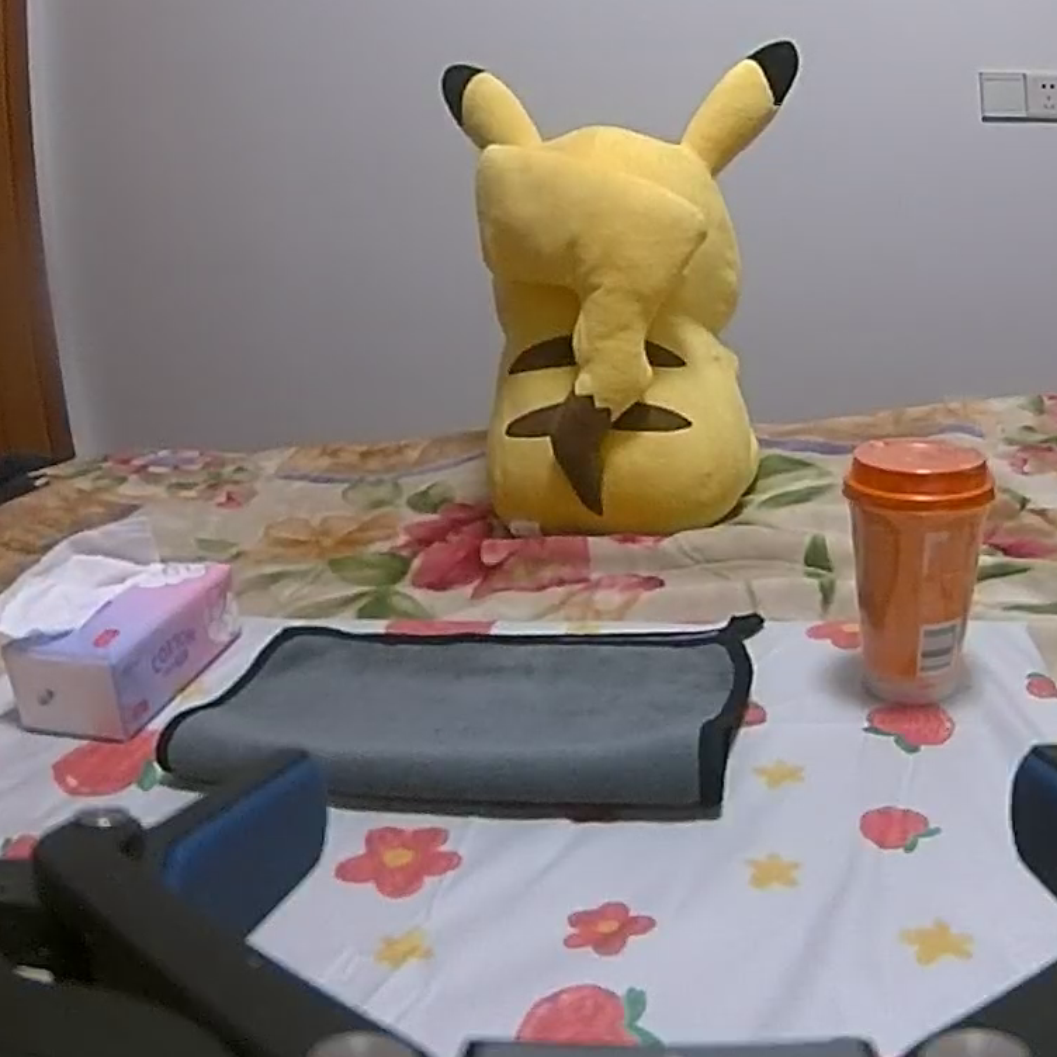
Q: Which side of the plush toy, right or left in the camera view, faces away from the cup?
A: Left
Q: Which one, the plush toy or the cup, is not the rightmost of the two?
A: The plush toy
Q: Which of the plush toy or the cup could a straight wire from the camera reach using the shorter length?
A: The cup
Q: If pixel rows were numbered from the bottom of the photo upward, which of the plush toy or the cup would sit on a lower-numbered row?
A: The cup
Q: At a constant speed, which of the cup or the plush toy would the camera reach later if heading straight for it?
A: The plush toy
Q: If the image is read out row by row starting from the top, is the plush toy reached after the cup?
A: No
